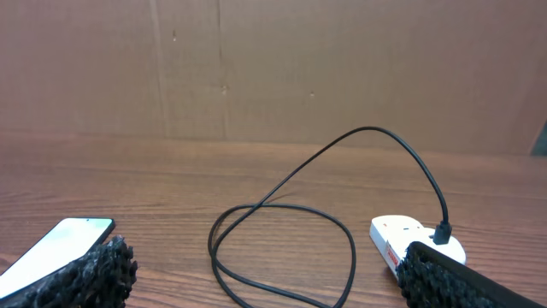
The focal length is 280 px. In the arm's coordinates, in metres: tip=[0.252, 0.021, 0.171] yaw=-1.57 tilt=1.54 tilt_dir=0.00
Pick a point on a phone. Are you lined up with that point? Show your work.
Phone: at (77, 233)
Spot straight below the gripper: below the picture
Gap right in the picture ≈ -0.248 m
Gap up in the picture ≈ 0.198 m
Picture right, in the arm's axes = (cos(yaw), sin(yaw)) = (cos(-1.57), sin(-1.57)) = (0.001, -1.000)
Picture up, in the arm's axes = (-sin(yaw), cos(yaw)) = (1.000, 0.001)
Move = gap right × picture right + gap up × picture up = -0.248 × (0.001, -1.000) + 0.198 × (1.000, 0.001) = (0.198, 0.248) m
Target = tip + move = (0.252, 0.021) + (0.198, 0.248) = (0.450, 0.269) m
Distance to move = √(0.198² + 0.248²) = 0.317 m
Lined up (within 0.02 m)? 0.317 ≥ 0.02, so no
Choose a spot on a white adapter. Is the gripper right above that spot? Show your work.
White adapter: at (397, 230)
Spot straight below the gripper: below the picture
Gap right in the picture ≈ 0.150 m
Gap up in the picture ≈ 0.183 m
Picture right, in the arm's axes = (cos(yaw), sin(yaw)) = (cos(-1.57), sin(-1.57)) = (0.001, -1.000)
Picture up, in the arm's axes = (-sin(yaw), cos(yaw)) = (1.000, 0.001)
Move = gap right × picture right + gap up × picture up = 0.150 × (0.001, -1.000) + 0.183 × (1.000, 0.001) = (0.183, -0.150) m
Target = tip + move = (0.252, 0.021) + (0.183, -0.150) = (0.435, -0.129) m
Distance to move = √(0.183² + (-0.150)²) = 0.237 m
Lined up (within 0.02 m)? 0.237 ≥ 0.02, so no
